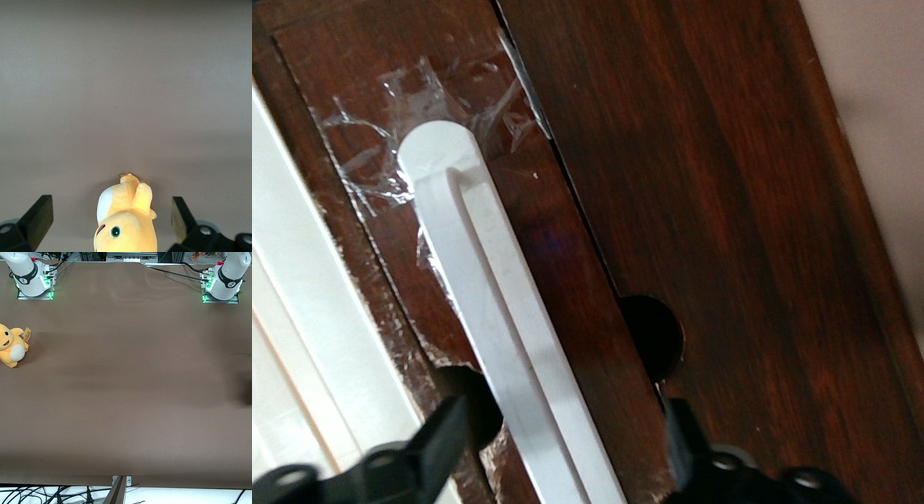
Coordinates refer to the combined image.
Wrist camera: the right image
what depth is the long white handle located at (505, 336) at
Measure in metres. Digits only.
0.144
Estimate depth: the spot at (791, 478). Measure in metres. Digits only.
0.099
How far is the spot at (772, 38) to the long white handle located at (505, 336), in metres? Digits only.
0.158
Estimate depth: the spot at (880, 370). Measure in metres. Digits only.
0.187
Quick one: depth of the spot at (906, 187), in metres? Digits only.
0.159
